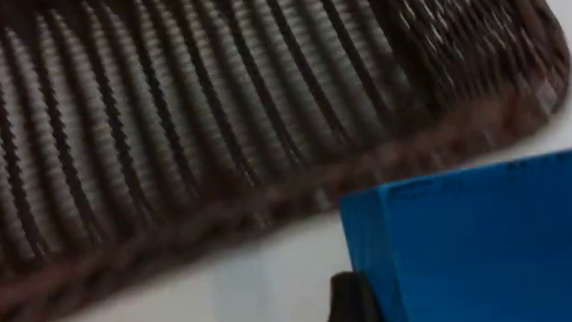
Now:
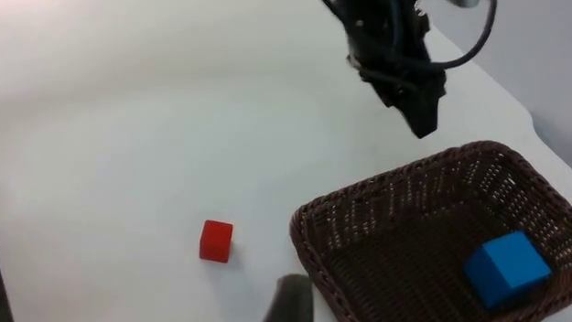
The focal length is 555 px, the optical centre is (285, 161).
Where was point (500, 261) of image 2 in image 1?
out of view
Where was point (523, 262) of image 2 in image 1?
out of view
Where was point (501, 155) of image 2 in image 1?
out of view
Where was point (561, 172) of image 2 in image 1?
out of view
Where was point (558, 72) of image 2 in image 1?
out of view
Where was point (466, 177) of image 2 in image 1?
out of view
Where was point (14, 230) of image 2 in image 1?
out of view
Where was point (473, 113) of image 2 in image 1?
out of view
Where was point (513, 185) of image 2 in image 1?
out of view
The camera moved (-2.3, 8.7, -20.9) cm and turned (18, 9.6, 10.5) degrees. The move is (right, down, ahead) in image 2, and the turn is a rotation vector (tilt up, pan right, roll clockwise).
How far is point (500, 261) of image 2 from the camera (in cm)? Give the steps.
Same point in image 1: out of view, so can't triangulate
Depth ≈ 55.1 cm
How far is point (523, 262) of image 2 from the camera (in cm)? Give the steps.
Same point in image 1: out of view, so can't triangulate
Depth ≈ 55.4 cm
